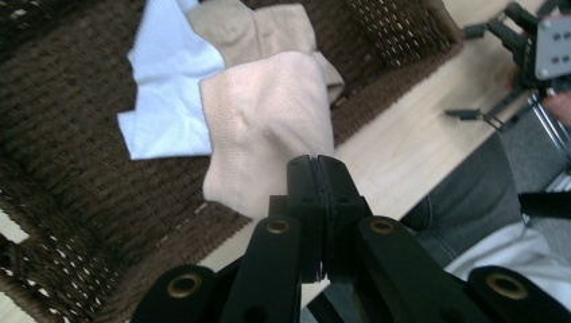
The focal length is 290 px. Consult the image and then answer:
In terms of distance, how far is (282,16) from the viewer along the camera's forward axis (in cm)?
28.9

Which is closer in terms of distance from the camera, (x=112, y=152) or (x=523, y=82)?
(x=112, y=152)

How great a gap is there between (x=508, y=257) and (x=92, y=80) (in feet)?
2.07

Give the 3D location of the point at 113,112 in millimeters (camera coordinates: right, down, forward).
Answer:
(-175, -50, 296)

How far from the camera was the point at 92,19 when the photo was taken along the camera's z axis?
286 millimetres

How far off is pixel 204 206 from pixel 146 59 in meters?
0.16

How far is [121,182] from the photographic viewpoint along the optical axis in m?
0.30

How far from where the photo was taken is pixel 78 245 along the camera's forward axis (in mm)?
262

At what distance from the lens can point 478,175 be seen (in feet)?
1.64

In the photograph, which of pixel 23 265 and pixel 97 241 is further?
pixel 97 241

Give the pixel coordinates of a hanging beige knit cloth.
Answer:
(270,127)

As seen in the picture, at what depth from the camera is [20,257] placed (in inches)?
8.10

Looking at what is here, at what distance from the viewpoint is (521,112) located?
33.9 cm

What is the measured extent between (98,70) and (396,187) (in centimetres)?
36.5

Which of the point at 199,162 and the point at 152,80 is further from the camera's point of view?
the point at 199,162

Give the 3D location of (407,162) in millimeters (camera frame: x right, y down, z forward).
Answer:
(158, 1, 379)

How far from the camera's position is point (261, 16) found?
0.29m
